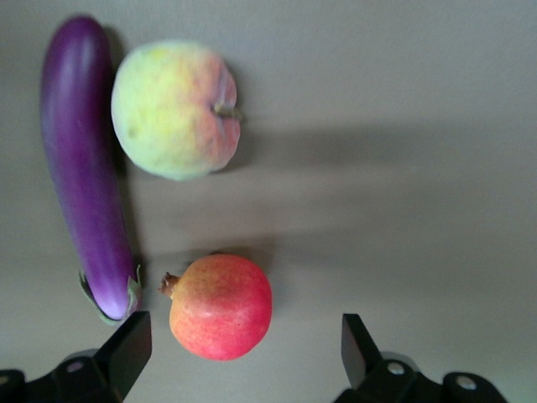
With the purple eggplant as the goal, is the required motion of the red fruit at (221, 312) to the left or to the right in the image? left
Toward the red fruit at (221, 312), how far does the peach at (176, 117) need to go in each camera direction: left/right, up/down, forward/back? right: 1.6 cm, down: 11.7 cm, forward: 4.7 cm
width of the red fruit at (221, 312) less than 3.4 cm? no
